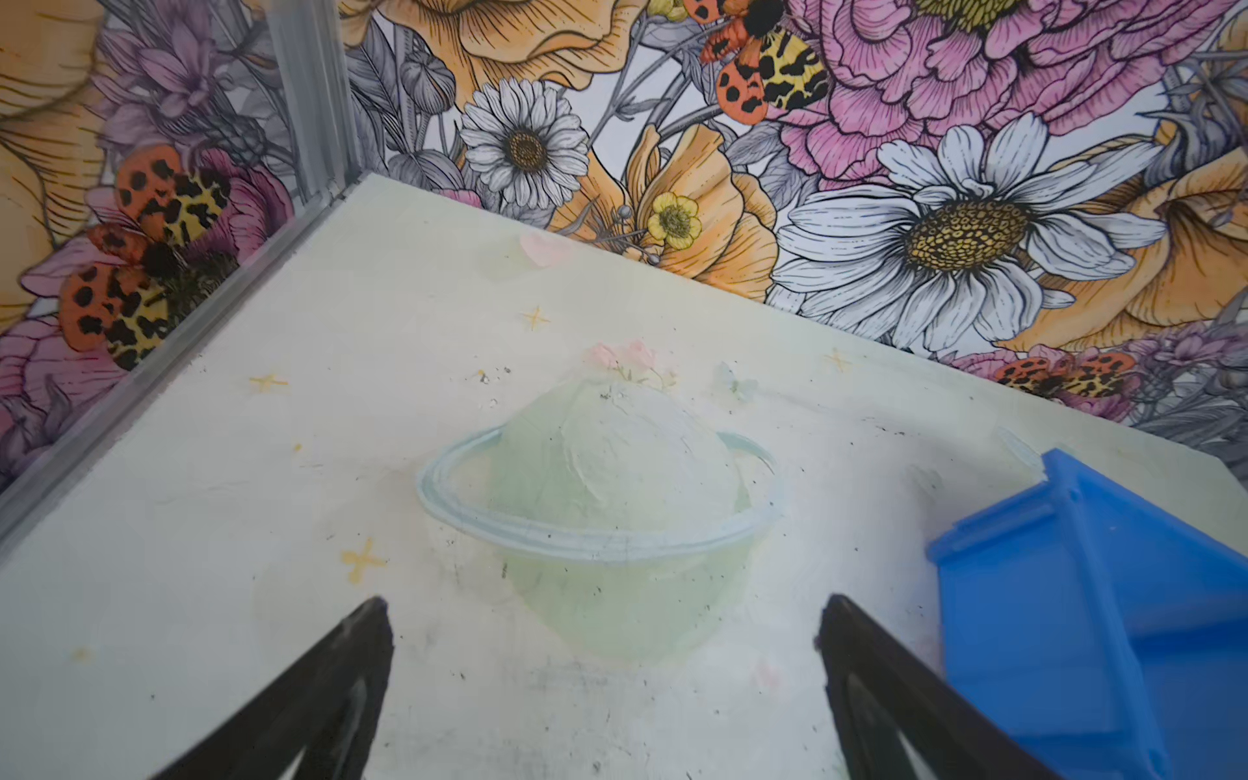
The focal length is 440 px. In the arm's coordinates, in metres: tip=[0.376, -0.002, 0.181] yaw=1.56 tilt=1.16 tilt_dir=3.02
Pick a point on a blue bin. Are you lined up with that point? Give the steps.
Blue bin: at (1094, 602)
Going straight down, the gripper lands at: (529, 701)
Offset right in the image ≈ 0.276 m
Offset up in the image ≈ 0.037 m
Image right, in the arm's axes = (cos(yaw), sin(yaw)) = (cos(1.56), sin(1.56)) = (0.011, 1.000)
Image up, in the arm's axes = (-sin(yaw), cos(yaw)) = (-1.000, 0.011)
Move = offset right × image right + offset up × image up = 0.276 × (0.011, 1.000) + 0.037 × (-1.000, 0.011) = (-0.034, 0.276) m
Goal = tip + move = (0.376, -0.002) + (-0.034, 0.276) = (0.342, 0.274) m
Distance to move = √((-0.034)² + 0.276²) = 0.278 m
Lined up (within 0.02 m)? 0.278 ≥ 0.02, so no
